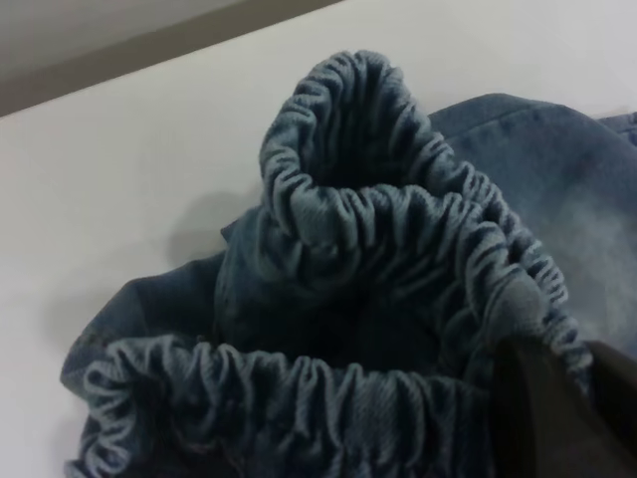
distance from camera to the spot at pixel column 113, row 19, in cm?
35.5

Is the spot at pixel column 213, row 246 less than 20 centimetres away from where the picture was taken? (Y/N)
N.

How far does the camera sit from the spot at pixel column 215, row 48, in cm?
35.0

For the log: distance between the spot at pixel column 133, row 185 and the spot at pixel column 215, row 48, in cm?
9.5

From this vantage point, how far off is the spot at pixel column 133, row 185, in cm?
32.0

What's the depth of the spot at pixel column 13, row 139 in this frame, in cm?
30.9

